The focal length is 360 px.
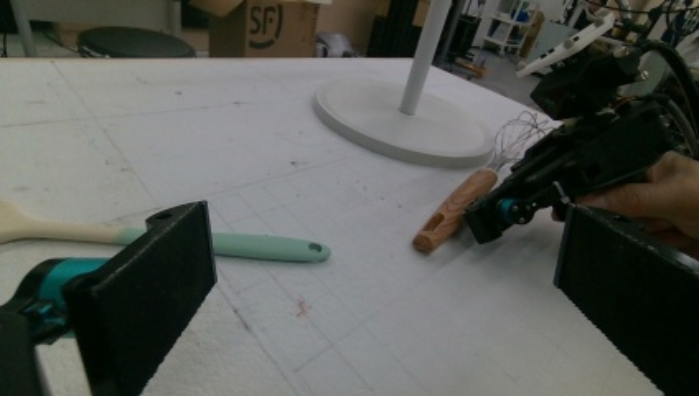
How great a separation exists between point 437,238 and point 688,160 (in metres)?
0.174

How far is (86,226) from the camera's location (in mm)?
176

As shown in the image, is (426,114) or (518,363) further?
(426,114)

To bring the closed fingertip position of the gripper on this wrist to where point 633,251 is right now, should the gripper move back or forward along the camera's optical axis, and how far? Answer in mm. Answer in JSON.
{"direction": "back", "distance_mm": 40}

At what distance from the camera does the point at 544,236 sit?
0.277m

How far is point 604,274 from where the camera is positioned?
0.082 m

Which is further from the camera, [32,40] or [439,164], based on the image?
[32,40]

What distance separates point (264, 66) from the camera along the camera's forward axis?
1.541 feet

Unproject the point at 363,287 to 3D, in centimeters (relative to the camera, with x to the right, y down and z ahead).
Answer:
(0.7, 4.9, 19.3)

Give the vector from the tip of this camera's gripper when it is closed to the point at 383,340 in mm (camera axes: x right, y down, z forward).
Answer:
(6, 60, 55)

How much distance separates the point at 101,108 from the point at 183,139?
7.8 centimetres

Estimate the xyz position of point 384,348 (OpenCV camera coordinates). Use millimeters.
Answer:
(16, 70, 165)

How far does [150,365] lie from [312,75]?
46.3 centimetres

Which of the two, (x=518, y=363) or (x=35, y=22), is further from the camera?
(x=35, y=22)

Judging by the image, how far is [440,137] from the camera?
1.202 ft

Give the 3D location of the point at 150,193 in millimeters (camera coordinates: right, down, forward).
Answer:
(-121, -2, 216)

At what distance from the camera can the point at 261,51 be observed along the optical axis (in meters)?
1.754

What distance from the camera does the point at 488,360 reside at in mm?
172

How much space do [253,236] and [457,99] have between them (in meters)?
0.447

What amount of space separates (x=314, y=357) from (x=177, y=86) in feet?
1.023

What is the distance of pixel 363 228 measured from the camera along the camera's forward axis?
0.235 metres

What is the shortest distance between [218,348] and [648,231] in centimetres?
26.9

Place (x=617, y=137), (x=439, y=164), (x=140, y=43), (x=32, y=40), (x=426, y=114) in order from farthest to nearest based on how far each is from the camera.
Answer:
(x=32, y=40), (x=140, y=43), (x=426, y=114), (x=439, y=164), (x=617, y=137)

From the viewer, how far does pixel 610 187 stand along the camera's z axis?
0.712ft

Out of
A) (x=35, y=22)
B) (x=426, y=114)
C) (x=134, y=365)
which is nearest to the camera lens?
(x=134, y=365)

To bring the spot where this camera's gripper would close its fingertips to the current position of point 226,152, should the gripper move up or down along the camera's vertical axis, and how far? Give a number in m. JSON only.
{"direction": "up", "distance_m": 0.042}

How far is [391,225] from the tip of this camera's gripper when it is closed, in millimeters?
133
